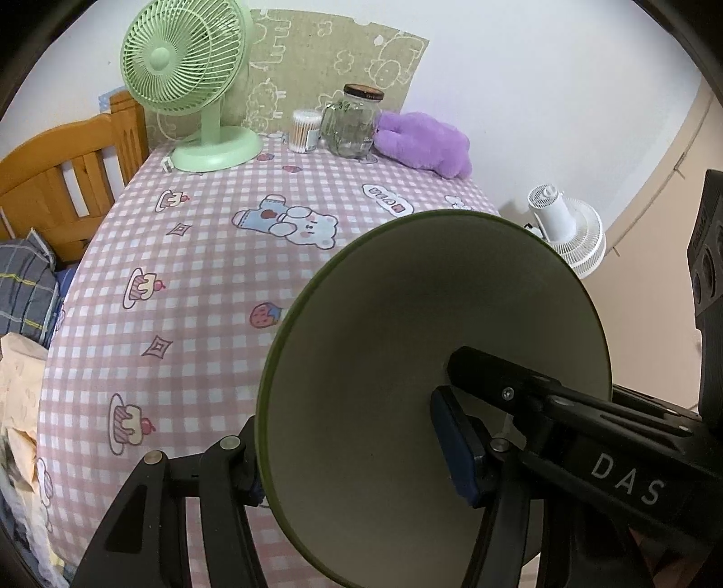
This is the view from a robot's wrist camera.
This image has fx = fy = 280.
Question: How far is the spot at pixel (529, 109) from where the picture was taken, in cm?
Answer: 45.9 centimetres.

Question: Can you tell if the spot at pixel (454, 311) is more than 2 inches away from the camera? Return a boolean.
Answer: True

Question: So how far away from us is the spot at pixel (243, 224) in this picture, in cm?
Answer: 30.4 centimetres.

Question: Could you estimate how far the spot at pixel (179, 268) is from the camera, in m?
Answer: 0.248 metres.

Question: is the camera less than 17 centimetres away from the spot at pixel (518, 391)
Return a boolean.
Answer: True

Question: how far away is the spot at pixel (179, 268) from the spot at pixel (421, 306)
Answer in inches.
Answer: 10.5 inches.

